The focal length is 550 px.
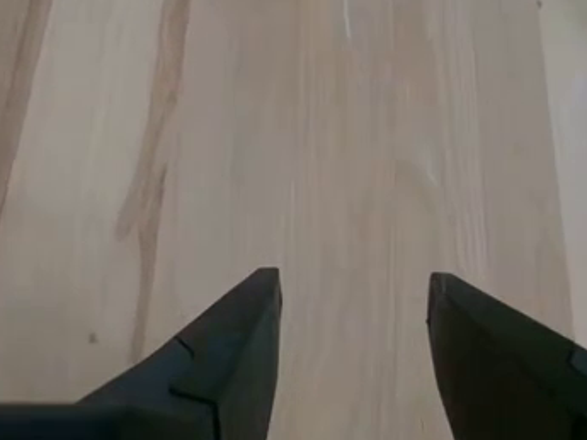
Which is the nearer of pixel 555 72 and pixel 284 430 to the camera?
pixel 284 430

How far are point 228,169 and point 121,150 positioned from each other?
3.8 cm

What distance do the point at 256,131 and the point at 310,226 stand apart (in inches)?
1.64

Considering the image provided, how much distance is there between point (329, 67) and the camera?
0.756 feet

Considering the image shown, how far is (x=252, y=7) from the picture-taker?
0.732ft

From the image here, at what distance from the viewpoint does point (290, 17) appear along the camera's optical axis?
0.229 m

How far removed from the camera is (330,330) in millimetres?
202

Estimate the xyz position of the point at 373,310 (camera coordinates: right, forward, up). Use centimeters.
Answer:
(3.0, 21.0, -3.4)

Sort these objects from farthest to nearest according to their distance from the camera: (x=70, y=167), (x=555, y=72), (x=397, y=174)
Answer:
(x=555, y=72) → (x=397, y=174) → (x=70, y=167)

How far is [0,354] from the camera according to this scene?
161 mm

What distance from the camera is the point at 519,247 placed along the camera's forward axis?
9.69 inches

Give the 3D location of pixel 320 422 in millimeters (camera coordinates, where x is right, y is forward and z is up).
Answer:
(10, 192, -69)

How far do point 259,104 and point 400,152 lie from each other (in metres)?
0.065

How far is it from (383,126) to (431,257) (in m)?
0.059

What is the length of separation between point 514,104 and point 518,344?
22.2 centimetres

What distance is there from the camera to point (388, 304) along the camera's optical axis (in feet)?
0.700

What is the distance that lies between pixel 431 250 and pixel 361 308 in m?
0.042

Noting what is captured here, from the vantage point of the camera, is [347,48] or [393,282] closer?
[393,282]

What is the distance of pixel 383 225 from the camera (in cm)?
22.2

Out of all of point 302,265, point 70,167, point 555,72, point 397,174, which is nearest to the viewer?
point 70,167

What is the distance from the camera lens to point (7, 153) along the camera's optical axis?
174mm

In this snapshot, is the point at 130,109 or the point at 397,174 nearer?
the point at 130,109

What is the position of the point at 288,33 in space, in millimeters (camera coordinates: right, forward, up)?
(-2, 227, 78)
